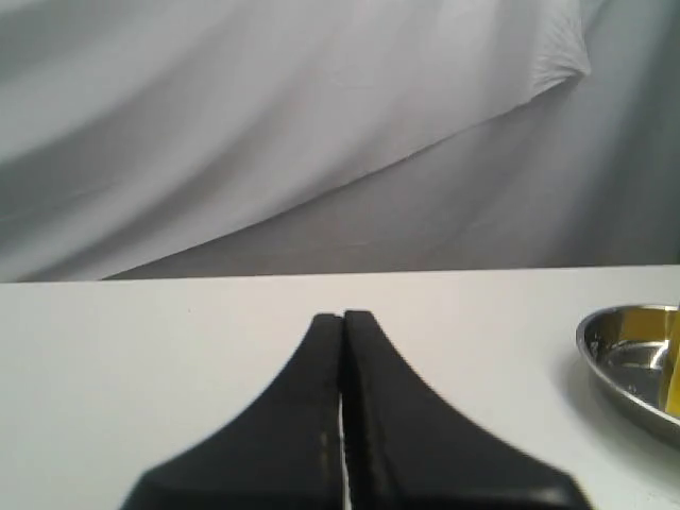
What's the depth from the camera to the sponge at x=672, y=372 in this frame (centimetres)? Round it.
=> 50 cm
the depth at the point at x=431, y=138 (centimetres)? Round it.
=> 126 cm
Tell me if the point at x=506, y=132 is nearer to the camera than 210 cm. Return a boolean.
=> true
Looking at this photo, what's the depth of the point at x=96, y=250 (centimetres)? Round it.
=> 118 cm
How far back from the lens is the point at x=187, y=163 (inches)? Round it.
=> 46 in
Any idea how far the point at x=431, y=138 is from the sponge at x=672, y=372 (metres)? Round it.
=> 0.85 m
